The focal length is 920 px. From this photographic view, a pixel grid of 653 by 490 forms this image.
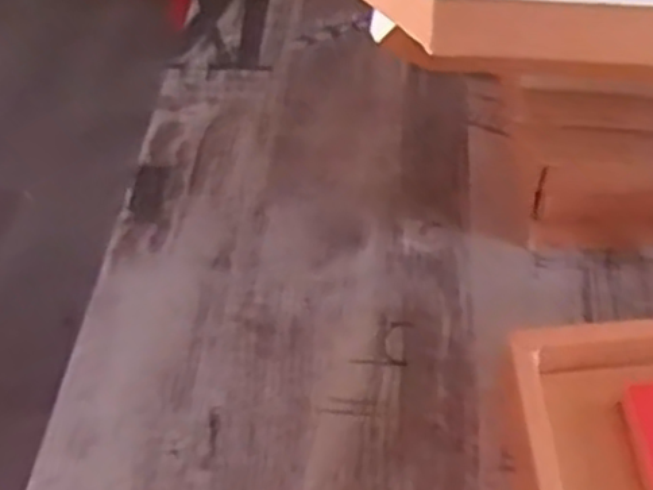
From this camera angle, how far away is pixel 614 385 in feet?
1.577

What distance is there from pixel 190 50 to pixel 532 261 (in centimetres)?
33.9

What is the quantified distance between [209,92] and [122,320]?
0.216 meters

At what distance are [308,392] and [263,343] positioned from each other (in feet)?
0.141

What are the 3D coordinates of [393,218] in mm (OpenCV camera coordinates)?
(46, -19, 610)

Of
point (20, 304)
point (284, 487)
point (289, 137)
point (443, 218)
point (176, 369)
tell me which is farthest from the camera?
point (20, 304)

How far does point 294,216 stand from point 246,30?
214 mm

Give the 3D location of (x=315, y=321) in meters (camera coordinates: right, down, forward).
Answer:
(-0.005, 0.045, 0.561)

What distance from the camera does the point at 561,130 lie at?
0.553m

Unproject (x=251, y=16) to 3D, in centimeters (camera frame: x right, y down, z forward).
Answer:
(-6.2, -19.2, 76.6)

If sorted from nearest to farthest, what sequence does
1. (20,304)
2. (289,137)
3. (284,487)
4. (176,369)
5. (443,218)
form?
(284,487)
(176,369)
(443,218)
(289,137)
(20,304)

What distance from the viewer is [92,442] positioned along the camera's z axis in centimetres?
51.9

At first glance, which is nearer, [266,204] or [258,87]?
[266,204]

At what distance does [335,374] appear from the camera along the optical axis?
1.749 ft

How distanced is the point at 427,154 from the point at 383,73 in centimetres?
9.3

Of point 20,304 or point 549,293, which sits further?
point 20,304

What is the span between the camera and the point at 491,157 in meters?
0.650

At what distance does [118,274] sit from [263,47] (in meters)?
0.238

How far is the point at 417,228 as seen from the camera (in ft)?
1.980

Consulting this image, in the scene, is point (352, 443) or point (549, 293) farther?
point (549, 293)

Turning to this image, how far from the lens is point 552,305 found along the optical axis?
0.559m

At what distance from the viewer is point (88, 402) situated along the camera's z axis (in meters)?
0.537

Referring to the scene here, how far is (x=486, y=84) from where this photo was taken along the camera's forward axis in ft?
2.284
